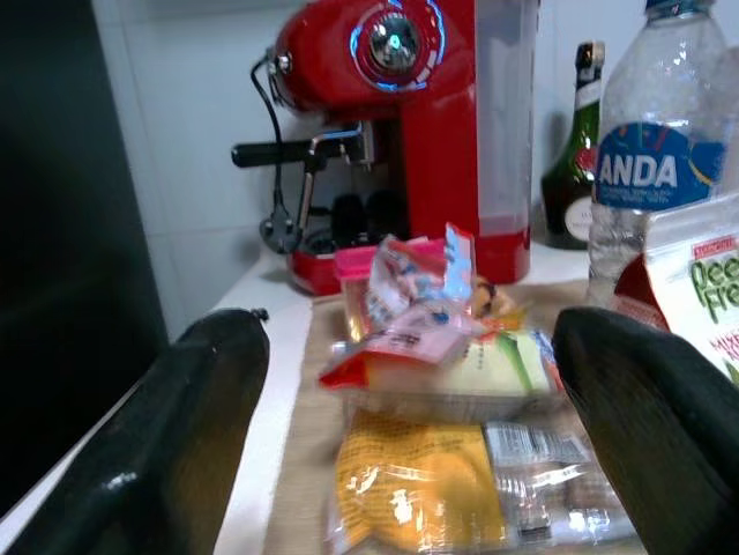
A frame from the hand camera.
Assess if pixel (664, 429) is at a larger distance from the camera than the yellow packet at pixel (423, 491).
no
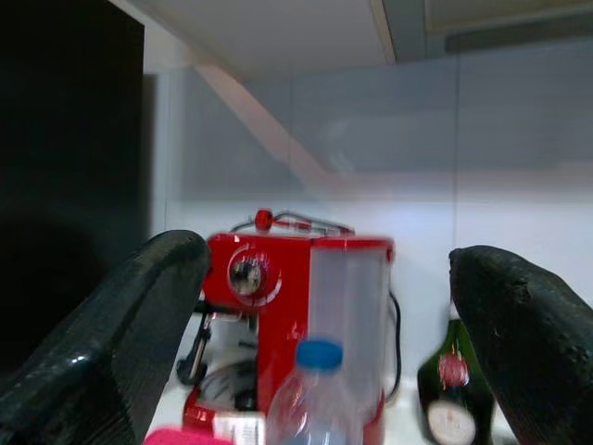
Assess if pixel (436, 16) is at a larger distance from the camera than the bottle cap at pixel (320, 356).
yes
